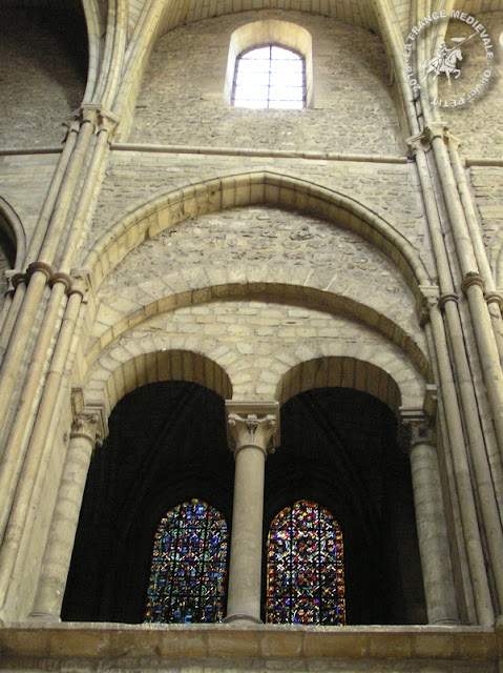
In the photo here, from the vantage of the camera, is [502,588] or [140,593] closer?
[502,588]

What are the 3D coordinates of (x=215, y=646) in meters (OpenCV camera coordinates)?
(-0.25, 2.18, 6.14)

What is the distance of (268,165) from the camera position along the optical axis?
10734 millimetres

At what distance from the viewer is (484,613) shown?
616cm

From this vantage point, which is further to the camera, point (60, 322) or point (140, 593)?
point (140, 593)

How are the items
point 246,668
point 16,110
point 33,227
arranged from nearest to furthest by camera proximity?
point 246,668 < point 33,227 < point 16,110

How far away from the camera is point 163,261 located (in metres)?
9.75

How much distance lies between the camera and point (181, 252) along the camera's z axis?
9.85 meters

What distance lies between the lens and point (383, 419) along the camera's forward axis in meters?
12.3

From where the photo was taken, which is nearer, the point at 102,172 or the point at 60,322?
the point at 60,322

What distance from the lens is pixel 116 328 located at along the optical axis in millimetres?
8992

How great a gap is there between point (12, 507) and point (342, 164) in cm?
612

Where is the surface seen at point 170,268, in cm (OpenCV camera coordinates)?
(-90, -75, 965)

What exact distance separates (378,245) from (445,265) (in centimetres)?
114

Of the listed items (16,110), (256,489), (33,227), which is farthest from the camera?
(16,110)

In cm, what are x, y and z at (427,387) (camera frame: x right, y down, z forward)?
(163, 47, 806)

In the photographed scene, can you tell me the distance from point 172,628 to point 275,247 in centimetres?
495

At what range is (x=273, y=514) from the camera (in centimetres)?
1185

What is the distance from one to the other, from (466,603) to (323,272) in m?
4.19

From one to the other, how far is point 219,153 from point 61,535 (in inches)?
217

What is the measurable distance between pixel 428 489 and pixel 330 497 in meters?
4.61

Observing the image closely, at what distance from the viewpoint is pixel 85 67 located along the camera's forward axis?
13070mm

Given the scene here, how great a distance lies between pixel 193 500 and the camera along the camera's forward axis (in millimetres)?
12094
